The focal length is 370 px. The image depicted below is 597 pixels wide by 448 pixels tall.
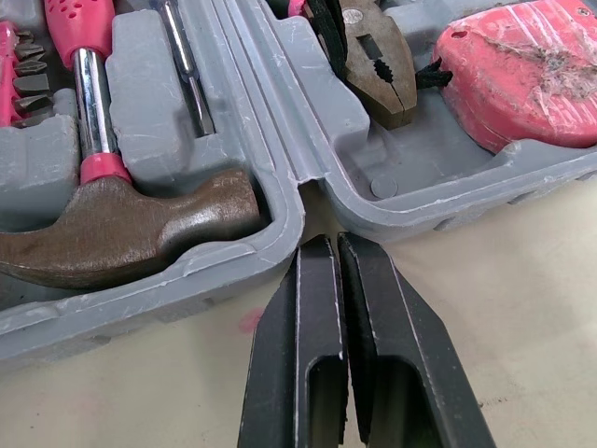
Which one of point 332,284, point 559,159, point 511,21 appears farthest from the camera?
point 511,21

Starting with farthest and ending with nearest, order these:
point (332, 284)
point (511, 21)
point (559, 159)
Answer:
point (511, 21)
point (559, 159)
point (332, 284)

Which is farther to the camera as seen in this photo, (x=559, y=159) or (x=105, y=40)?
(x=105, y=40)

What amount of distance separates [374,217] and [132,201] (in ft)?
0.197

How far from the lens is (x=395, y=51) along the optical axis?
0.114 meters

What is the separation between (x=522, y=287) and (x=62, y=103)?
0.149 meters

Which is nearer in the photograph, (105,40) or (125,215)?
(125,215)

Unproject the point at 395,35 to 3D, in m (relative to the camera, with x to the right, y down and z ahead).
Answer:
(0.031, -0.062, 0.118)

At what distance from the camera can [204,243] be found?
0.091 metres

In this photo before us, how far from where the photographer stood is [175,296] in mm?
80

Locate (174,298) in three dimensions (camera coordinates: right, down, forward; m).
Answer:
(-0.028, 0.016, 0.080)

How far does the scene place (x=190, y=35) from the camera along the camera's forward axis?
12.2cm

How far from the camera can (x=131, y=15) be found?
0.123 metres

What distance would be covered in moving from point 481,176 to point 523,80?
0.038 m

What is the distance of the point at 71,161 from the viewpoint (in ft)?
0.324

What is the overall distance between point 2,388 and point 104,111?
79mm

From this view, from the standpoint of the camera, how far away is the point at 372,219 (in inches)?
3.40

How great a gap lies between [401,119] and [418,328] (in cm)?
6.7

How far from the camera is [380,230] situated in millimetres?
89

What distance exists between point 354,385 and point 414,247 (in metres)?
0.051

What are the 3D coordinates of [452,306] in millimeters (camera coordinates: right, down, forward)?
(42, 23, 100)

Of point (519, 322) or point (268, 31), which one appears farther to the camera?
point (268, 31)

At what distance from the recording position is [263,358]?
0.200 ft
